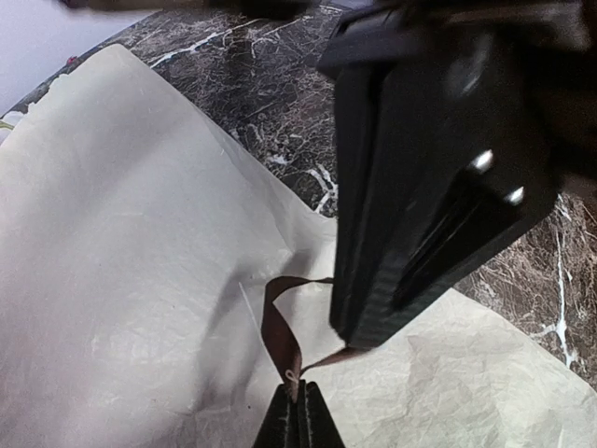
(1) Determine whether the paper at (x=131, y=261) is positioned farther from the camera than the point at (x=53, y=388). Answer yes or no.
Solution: Yes
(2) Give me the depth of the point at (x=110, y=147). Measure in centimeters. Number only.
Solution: 14.7
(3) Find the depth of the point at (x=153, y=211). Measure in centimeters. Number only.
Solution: 14.1
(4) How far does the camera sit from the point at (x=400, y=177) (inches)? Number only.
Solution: 2.5
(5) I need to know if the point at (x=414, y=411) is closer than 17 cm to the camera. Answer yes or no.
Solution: Yes
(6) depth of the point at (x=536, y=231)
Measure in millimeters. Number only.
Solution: 231
